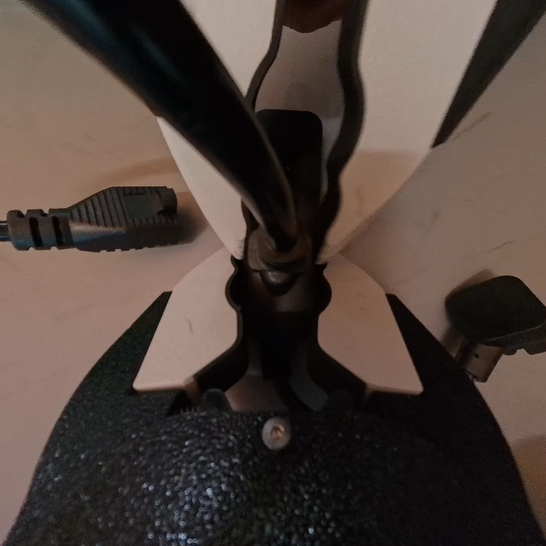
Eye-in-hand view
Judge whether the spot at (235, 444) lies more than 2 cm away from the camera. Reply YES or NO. YES
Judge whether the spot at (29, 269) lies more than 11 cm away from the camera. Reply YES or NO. YES
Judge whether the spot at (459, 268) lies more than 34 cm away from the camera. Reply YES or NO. NO
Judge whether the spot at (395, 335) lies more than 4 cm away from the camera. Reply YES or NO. YES
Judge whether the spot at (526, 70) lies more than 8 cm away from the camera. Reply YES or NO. YES
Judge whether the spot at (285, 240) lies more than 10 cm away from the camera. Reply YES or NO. NO
